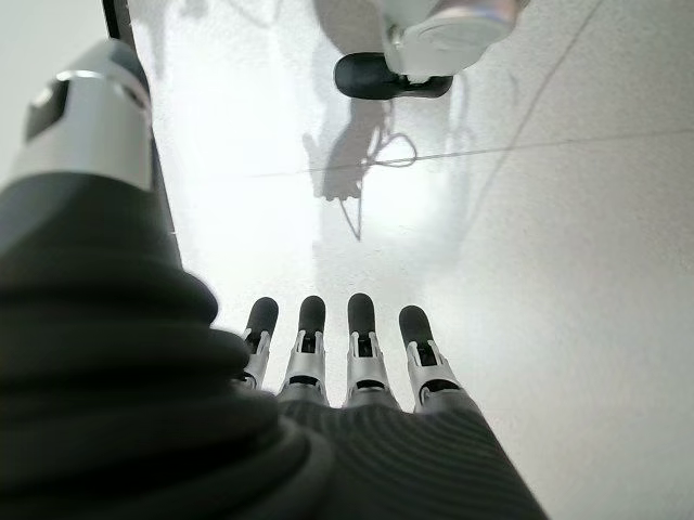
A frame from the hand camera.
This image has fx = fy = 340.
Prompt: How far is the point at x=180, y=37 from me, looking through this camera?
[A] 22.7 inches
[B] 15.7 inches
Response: [A] 22.7 inches

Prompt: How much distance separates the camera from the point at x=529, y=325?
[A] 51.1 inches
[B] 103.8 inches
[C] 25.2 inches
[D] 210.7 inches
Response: [C] 25.2 inches

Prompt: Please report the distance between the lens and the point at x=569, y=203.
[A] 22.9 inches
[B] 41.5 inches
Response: [A] 22.9 inches

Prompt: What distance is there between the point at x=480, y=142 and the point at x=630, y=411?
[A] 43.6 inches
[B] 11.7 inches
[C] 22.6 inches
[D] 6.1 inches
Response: [C] 22.6 inches

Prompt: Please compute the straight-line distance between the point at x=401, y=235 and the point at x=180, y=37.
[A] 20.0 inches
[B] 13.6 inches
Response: [A] 20.0 inches

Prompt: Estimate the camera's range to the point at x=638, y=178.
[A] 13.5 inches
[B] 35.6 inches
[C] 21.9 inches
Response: [C] 21.9 inches

